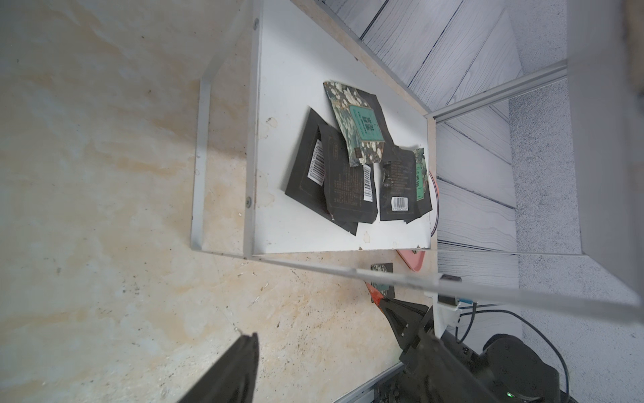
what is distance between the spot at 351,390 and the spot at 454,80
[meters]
Taking depth into account, the spot at 351,390 and the spot at 454,80 are 0.816 meters apart.
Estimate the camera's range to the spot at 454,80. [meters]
Seen from the camera, the spot at 454,80 lies at a depth of 0.687 meters.
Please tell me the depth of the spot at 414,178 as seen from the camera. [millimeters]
The distance from the camera to the spot at 414,178 is 307 millimeters.
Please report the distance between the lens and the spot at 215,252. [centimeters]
Seen from the camera, the spot at 215,252 lies at a depth of 28.3 centimeters.
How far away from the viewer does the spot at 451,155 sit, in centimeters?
The camera sees the spot at 451,155 at a depth of 79.9 centimeters.
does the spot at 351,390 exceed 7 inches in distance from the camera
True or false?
true
